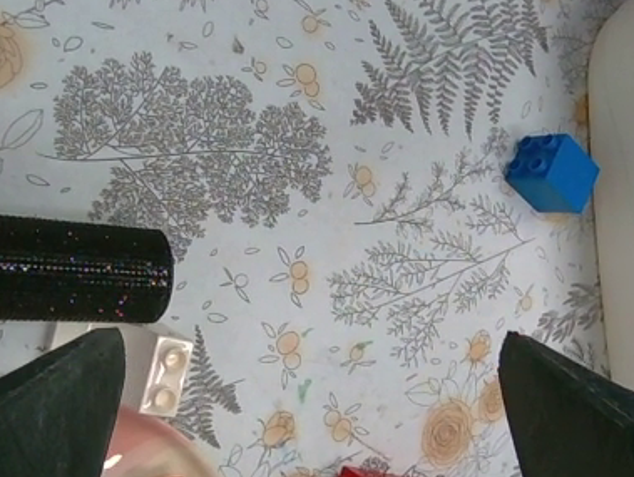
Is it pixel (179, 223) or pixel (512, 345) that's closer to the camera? pixel (512, 345)
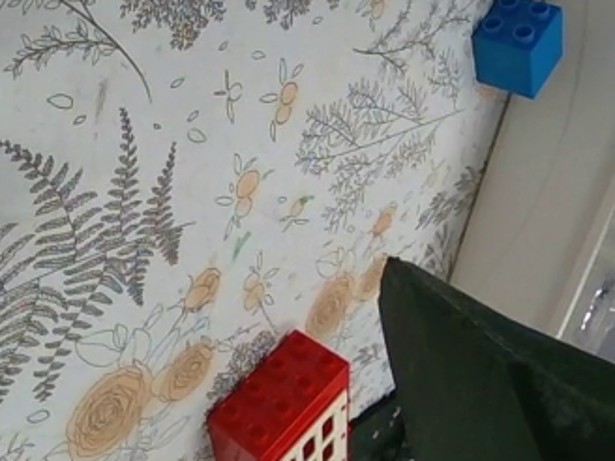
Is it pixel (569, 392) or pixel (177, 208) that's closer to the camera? pixel (569, 392)
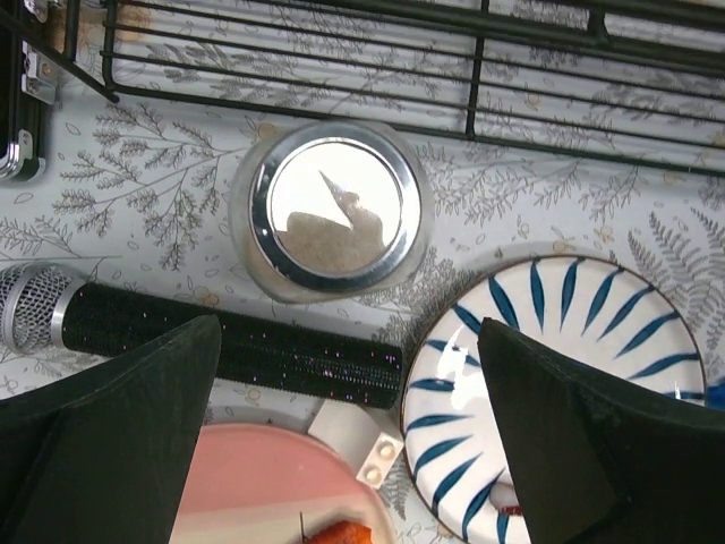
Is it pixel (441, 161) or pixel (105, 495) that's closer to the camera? pixel (105, 495)
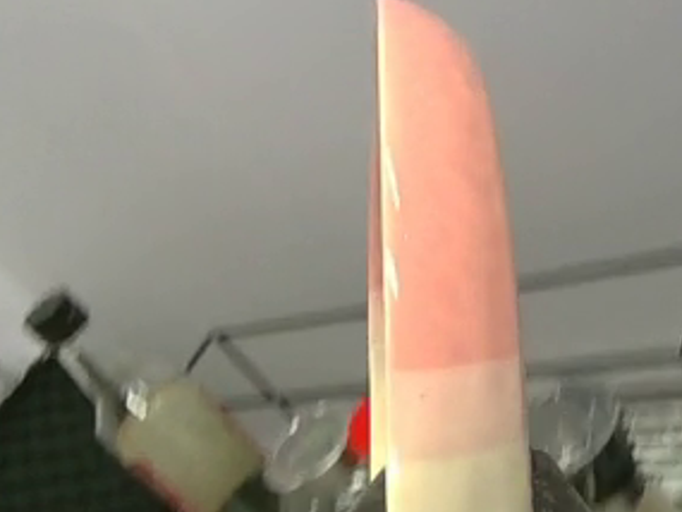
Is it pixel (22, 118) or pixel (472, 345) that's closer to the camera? pixel (472, 345)
